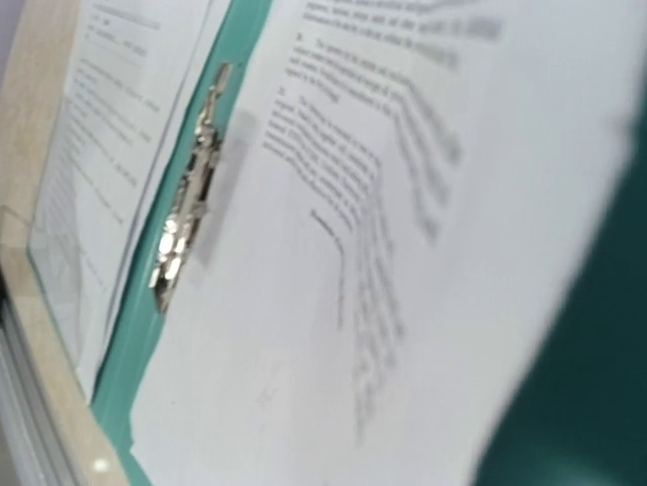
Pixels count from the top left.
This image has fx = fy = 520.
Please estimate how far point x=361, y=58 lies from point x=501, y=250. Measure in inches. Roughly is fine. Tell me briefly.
The distance separating point x=361, y=58 and point x=501, y=250 is roughly 3 inches.
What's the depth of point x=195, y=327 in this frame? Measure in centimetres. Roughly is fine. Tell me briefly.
Point x=195, y=327 lies at roughly 23 centimetres from the camera.
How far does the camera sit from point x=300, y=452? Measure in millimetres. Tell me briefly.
The estimated depth of point x=300, y=452 from the camera is 183 millimetres.
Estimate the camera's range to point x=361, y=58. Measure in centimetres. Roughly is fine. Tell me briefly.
From the lens, point x=361, y=58 is about 18 centimetres away.
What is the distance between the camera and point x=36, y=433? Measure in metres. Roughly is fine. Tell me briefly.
Point x=36, y=433 lies at roughly 0.40 metres from the camera.
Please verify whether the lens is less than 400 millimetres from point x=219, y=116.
yes
